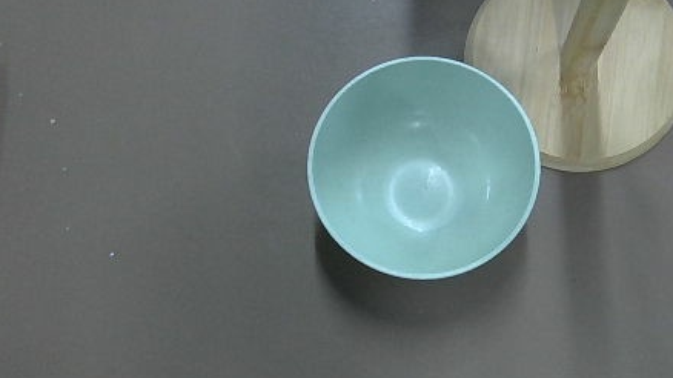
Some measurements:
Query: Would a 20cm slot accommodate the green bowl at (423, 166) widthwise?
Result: yes
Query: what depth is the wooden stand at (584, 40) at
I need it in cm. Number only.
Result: 42.3
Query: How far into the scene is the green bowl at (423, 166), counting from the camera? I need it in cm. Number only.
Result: 45.9
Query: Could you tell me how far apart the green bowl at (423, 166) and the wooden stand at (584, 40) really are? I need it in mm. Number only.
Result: 125
